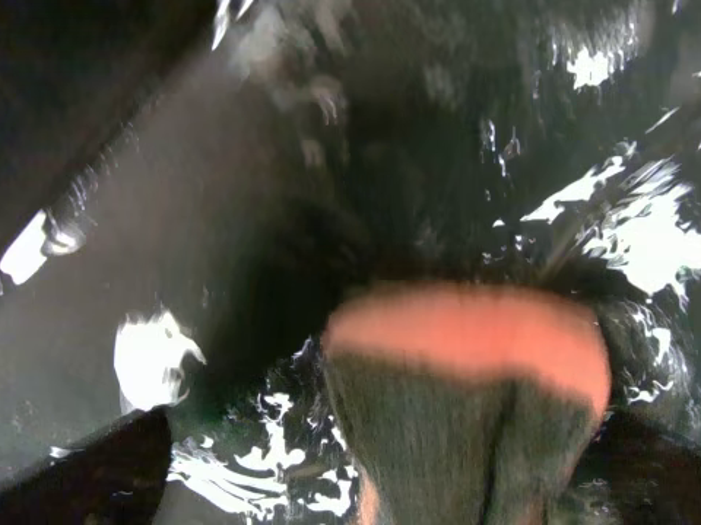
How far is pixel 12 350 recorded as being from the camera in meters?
0.108

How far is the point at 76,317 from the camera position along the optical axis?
0.339 ft

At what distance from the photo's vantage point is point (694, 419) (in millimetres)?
85

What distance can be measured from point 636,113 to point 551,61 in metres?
0.016

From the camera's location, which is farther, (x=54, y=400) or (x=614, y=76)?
(x=54, y=400)

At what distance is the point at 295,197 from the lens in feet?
0.282

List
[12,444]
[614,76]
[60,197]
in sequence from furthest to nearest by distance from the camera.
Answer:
[12,444], [60,197], [614,76]

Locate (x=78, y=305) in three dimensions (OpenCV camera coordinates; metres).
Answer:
(-0.056, 0.009, 0.103)

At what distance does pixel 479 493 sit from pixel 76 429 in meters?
0.091

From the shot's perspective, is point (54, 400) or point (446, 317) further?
point (54, 400)

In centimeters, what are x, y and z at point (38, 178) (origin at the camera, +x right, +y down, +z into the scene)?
(-5.8, -1.6, 9.3)

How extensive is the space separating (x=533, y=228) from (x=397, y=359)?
33 millimetres

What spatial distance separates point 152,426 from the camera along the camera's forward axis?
3.40 inches

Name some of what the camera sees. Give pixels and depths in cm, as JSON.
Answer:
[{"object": "sponge", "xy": [463, 343], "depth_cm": 7.6}, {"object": "black tray", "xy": [97, 188], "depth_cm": 9.4}]

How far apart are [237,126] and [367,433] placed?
0.192 ft

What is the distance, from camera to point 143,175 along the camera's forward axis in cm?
9.2

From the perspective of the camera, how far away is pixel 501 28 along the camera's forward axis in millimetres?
73

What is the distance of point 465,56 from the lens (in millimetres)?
75
